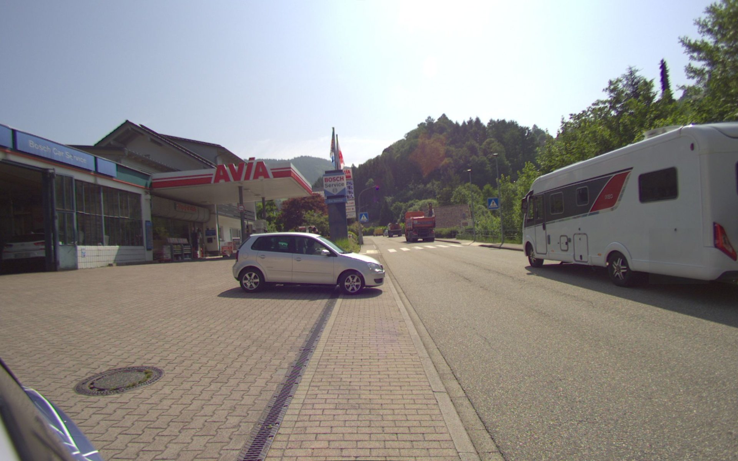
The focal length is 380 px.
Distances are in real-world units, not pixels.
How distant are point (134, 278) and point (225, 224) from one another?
76.0ft

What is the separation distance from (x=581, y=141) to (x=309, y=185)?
1777 cm

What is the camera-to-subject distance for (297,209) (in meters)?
54.1

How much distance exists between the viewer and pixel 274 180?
21422mm

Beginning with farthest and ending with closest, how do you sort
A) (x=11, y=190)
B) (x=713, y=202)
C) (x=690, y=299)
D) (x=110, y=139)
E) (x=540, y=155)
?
(x=110, y=139), (x=540, y=155), (x=11, y=190), (x=690, y=299), (x=713, y=202)

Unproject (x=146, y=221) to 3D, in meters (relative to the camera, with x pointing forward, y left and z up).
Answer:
(20.72, 11.72, 0.42)

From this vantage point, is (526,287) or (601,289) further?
(526,287)

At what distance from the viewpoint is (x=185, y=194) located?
2317 cm

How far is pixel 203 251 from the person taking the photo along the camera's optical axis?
28852mm

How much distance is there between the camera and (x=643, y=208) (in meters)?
7.06

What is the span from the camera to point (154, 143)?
2851 centimetres

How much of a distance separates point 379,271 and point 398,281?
296 cm

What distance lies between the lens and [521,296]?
7.65m

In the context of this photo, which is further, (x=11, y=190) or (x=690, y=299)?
(x=11, y=190)

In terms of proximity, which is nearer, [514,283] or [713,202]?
[713,202]

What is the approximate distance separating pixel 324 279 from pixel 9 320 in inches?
222

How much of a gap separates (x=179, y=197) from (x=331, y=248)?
1812cm

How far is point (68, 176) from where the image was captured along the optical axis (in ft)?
49.7

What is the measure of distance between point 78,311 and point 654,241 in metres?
10.4

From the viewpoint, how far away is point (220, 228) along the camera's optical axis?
3339cm

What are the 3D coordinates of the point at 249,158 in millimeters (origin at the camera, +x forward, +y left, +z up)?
(21094, 6272, 3763)

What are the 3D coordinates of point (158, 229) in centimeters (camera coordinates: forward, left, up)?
(2908, 1554, -1)

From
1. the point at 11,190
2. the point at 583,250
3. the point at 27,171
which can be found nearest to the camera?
the point at 583,250
